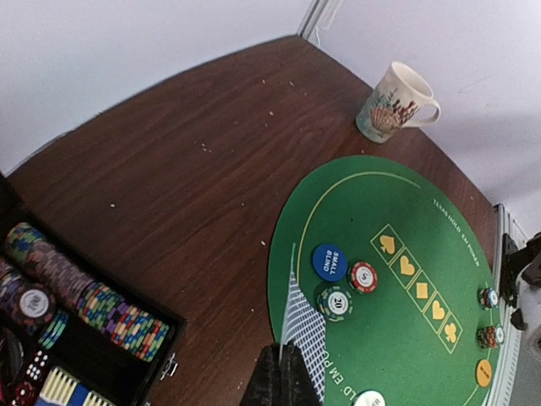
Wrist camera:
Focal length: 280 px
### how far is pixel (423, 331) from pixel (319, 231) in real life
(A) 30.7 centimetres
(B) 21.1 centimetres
(B) 21.1 centimetres

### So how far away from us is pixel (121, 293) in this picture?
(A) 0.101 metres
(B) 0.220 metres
(B) 0.220 metres

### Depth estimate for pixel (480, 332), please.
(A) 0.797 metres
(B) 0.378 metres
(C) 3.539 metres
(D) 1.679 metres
(B) 0.378 metres

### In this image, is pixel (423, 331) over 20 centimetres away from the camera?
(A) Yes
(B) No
(A) Yes

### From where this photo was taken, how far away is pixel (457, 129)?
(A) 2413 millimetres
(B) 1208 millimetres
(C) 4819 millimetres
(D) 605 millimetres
(D) 605 millimetres

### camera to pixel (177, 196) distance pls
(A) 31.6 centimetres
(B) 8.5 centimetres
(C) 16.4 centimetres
(A) 31.6 centimetres

